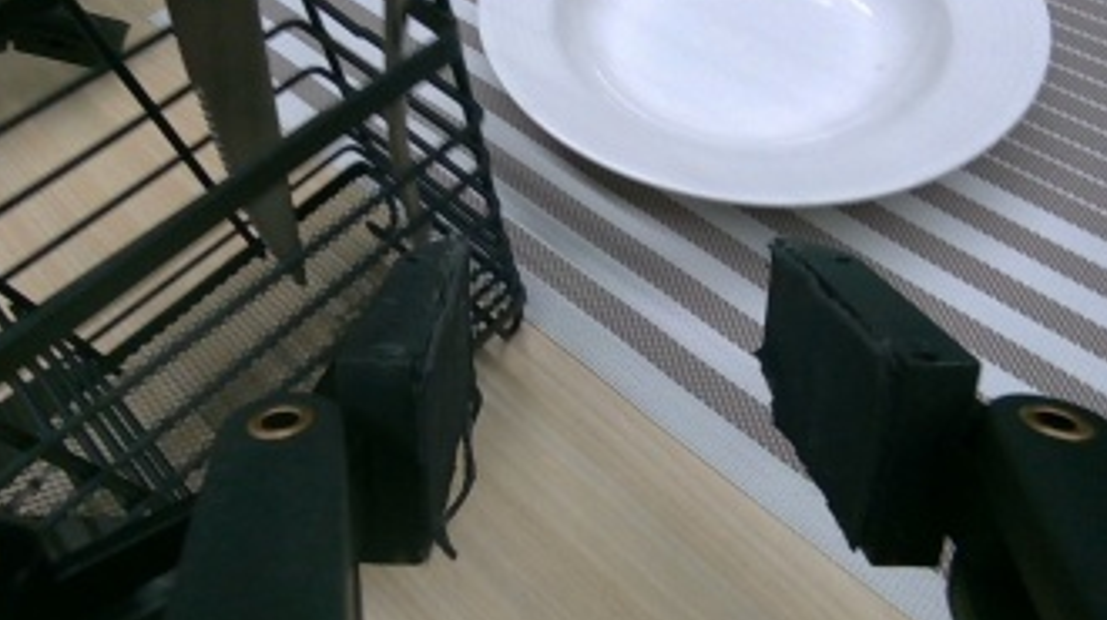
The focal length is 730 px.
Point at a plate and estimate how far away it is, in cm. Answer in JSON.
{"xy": [766, 21], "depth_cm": 30.8}
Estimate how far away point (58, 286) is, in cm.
26.2
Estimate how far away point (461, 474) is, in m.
0.215
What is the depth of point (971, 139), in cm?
23.2
